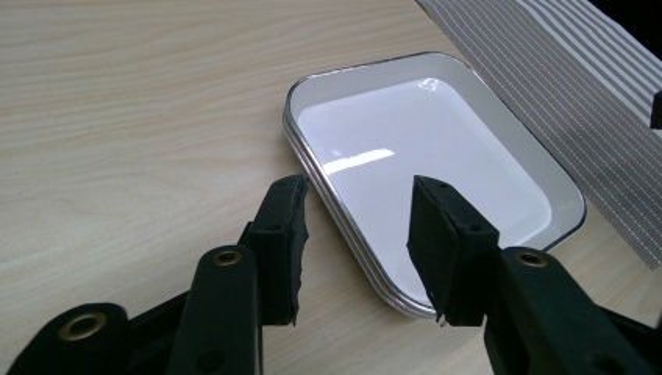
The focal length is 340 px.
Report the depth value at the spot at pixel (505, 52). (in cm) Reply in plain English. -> In this image, the depth of the spot at pixel (505, 52) is roughly 34.7 cm.
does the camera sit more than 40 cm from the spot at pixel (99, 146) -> no
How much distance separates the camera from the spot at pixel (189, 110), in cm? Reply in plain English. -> From the viewpoint of this photo, the spot at pixel (189, 110) is 20.8 cm away.
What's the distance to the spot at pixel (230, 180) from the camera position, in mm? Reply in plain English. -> In this image, the depth of the spot at pixel (230, 180) is roughly 191 mm.
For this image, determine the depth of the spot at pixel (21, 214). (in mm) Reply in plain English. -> From the viewpoint of this photo, the spot at pixel (21, 214) is 153 mm away.
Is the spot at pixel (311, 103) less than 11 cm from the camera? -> no
